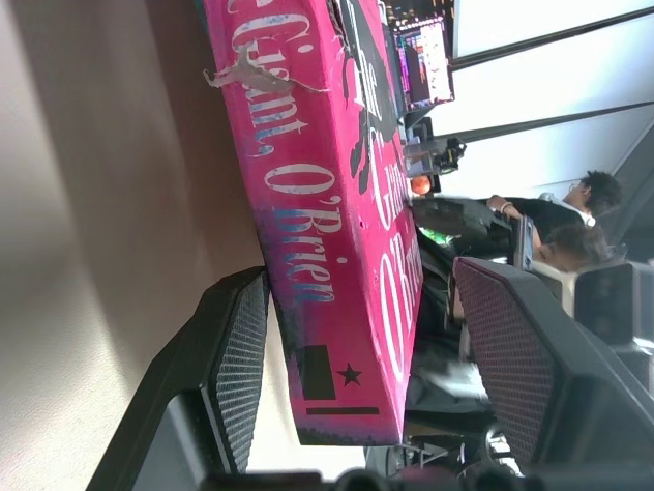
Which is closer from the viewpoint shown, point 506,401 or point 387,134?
point 506,401

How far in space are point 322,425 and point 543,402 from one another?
0.059 m

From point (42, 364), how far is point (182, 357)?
3.2 cm

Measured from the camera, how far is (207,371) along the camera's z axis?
0.218 ft

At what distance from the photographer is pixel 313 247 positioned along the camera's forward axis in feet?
0.312

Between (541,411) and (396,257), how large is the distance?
3.46 inches

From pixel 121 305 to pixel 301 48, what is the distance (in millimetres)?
73

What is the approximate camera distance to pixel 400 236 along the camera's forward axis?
0.587 feet

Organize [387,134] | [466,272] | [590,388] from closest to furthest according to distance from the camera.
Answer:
[590,388] → [466,272] → [387,134]

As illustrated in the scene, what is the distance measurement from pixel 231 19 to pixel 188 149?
62 millimetres

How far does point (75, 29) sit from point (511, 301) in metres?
0.118

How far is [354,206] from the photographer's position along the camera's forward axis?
93 millimetres

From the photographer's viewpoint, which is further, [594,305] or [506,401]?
[594,305]

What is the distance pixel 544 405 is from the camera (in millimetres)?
68

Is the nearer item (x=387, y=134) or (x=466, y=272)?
(x=466, y=272)

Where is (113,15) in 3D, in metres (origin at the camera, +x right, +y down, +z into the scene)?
(-0.059, -0.064, 0.112)

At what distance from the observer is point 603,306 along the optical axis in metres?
0.183

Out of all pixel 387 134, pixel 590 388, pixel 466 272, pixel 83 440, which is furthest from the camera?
pixel 387 134

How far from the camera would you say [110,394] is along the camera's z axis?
9.3 centimetres

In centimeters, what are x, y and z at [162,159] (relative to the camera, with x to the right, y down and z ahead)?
(-5.0, -2.6, 12.4)

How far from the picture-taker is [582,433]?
66mm

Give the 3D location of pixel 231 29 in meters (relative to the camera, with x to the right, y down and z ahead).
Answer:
(-0.020, -0.045, 0.085)

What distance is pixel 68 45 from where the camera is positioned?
3.79 inches
